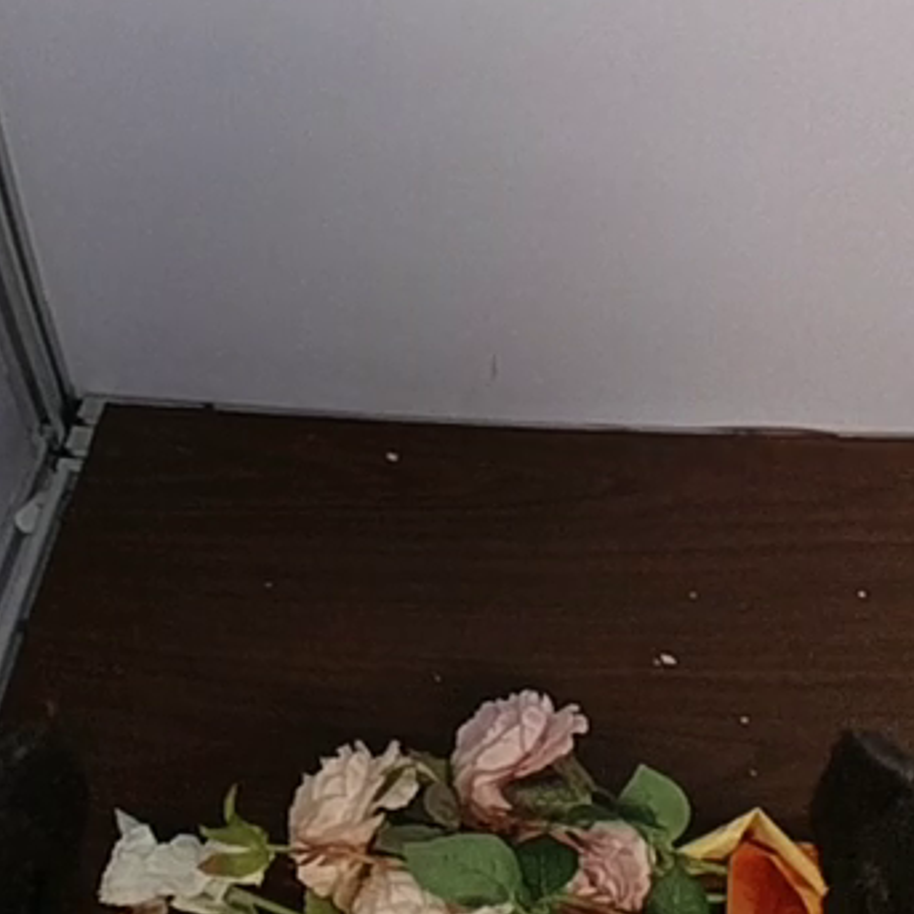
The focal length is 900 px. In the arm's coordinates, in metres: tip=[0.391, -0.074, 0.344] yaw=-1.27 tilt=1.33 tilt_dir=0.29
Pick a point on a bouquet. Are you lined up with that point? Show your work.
Bouquet: at (534, 872)
Spot straight below the gripper: below the image
Gap right in the image ≈ 0.049 m
Gap up in the image ≈ 0.070 m
Image right, in the arm's axes = (cos(yaw), sin(yaw)) = (cos(-1.27), sin(-1.27)) = (0.296, -0.955)
Image up, in the arm's axes = (-sin(yaw), cos(yaw)) = (0.955, 0.296)
Move = gap right × image right + gap up × image up = 0.049 × (0.296, -0.955) + 0.070 × (0.955, 0.296) = (0.081, -0.026) m
New position = tip + move = (0.391, -0.074) + (0.081, -0.026) = (0.472, -0.100) m
Distance to move = √(0.081² + (-0.026)²) = 0.085 m
Lined up (within 0.02 m)? 0.085 ≥ 0.02, so no
